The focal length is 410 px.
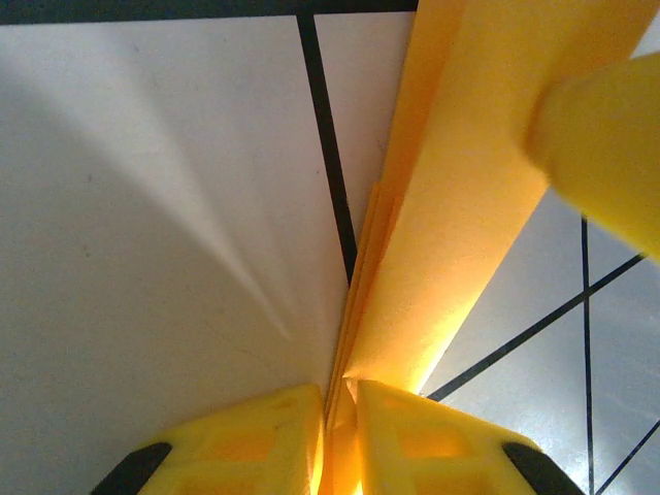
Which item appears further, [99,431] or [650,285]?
[650,285]

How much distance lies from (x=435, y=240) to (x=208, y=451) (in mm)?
58

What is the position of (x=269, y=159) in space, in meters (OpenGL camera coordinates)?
(-0.011, 0.017, -0.079)

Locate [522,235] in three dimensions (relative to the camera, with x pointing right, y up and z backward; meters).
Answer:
(0.060, 0.004, -0.126)

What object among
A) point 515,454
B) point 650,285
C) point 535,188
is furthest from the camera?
point 650,285

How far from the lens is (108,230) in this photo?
6.6 centimetres

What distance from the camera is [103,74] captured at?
0.204 feet

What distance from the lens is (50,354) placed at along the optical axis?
0.208ft

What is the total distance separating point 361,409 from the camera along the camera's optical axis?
0.08 m

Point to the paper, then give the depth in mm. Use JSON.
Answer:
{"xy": [485, 186], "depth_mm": 82}

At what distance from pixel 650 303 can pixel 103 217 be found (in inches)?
8.77

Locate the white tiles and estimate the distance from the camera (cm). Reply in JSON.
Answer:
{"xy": [155, 205], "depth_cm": 6.9}

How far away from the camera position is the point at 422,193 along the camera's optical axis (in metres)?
0.08

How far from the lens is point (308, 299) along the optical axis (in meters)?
0.09

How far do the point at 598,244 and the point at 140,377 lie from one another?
15.9cm

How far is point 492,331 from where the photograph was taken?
124 millimetres

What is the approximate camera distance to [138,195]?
6.7 centimetres

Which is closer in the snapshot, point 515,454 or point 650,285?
point 515,454

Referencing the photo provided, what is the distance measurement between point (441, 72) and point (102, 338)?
2.99 inches
